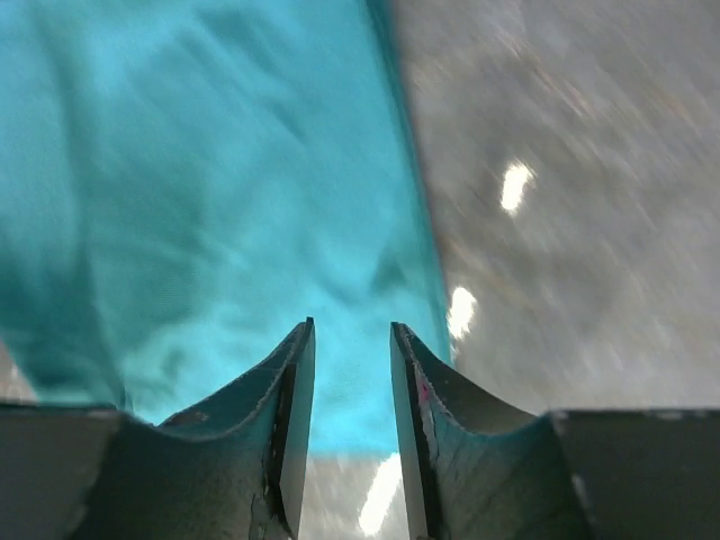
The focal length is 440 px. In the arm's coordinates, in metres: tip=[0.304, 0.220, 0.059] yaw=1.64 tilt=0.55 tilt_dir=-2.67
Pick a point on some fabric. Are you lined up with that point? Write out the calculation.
Fabric: at (208, 179)
Spot straight below the gripper: (377, 281)
Gap right in the picture: about -0.074 m
Gap up in the picture: about 0.042 m
Picture right, in the arm's axes = (cos(yaw), sin(yaw)) = (cos(1.64), sin(1.64)) = (-0.069, 0.998)
Picture up, in the arm's axes = (-sin(yaw), cos(yaw)) = (-0.998, -0.069)
Move = gap right * picture right + gap up * picture up = -0.074 * (-0.069, 0.998) + 0.042 * (-0.998, -0.069) = (-0.037, -0.077) m
Target = tip + move = (0.304, 0.220) + (-0.037, -0.077) = (0.267, 0.143) m
Length of the move = sqrt((-0.037)^2 + (-0.077)^2) = 0.085 m
Lined up (within 0.02 m)? 0.085 >= 0.02, so no
